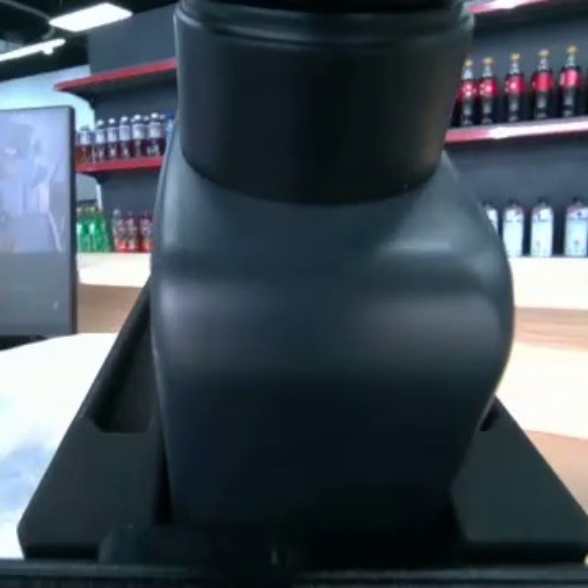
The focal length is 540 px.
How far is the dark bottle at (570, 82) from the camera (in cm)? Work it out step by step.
Actual span ≈ 19.9 cm
Edge pixels: (570, 46), (570, 116)
Span in pixels = 116 - 46 = 70 px
Depth = focal length · actual span / span in pixels = 540 · 19.9 / 70 = 153.5 cm
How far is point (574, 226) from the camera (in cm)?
158.8
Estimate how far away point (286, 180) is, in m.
0.06
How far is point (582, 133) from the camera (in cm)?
166.2
